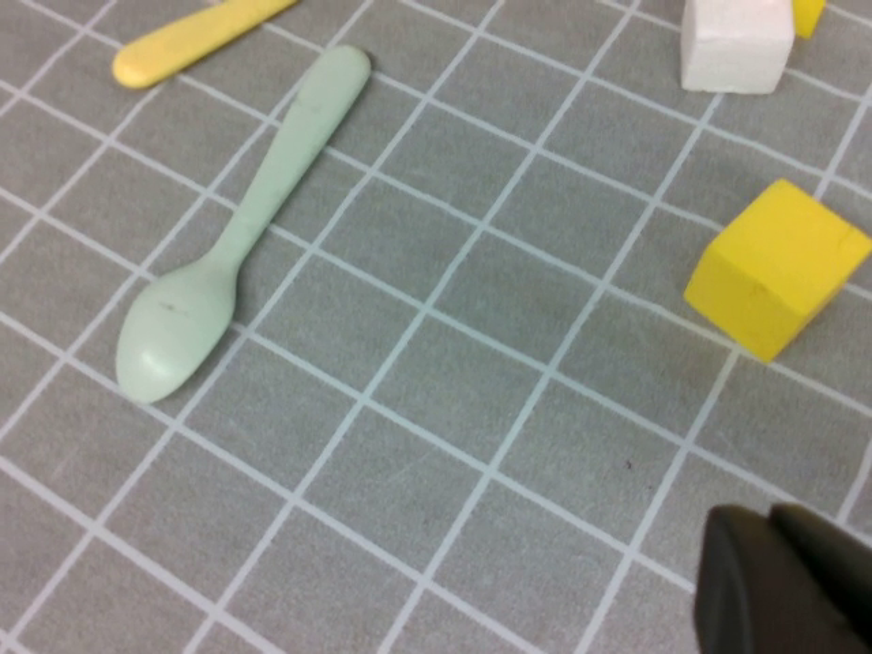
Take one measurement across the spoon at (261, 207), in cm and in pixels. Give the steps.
Physical size ≈ 15.5 cm
Edges: (122, 393), (369, 64)
Size in pixels = √((369 - 122)² + (393 - 64)²) = 411 px
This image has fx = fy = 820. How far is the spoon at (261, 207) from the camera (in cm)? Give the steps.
Distance = focal length · physical size / size in pixels = 820 · 15.5 / 411 = 30.9 cm
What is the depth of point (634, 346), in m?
0.28
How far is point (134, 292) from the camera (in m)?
0.29
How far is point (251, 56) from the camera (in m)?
0.34
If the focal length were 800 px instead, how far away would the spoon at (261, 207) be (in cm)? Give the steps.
Distance = focal length · physical size / size in pixels = 800 · 15.5 / 411 = 30.2 cm
